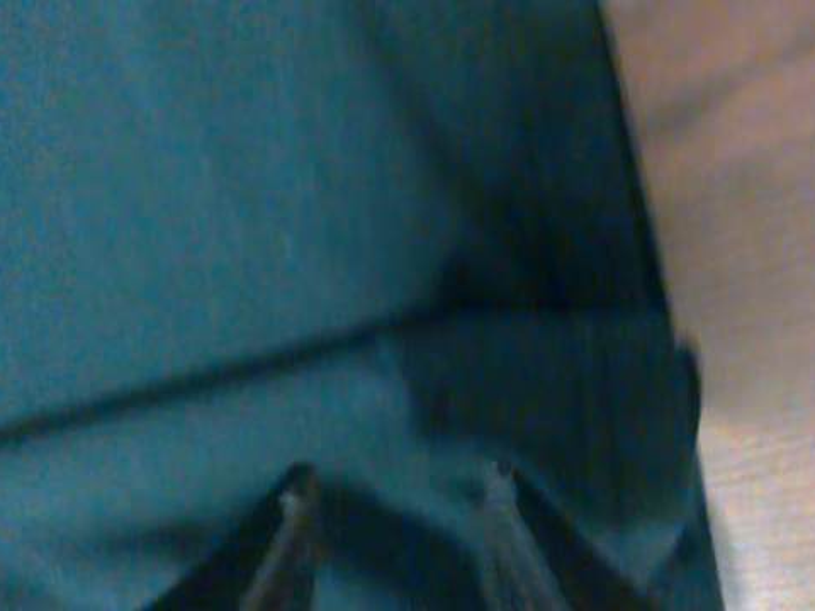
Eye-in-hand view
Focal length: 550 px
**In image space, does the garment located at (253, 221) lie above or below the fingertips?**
The garment located at (253, 221) appears above the fingertips in the picture.

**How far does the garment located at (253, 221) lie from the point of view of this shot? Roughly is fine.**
It's roughly 155mm from the lens.

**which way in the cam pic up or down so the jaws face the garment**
Move the hand up.

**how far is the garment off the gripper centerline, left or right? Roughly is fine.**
Roughly 41mm left.

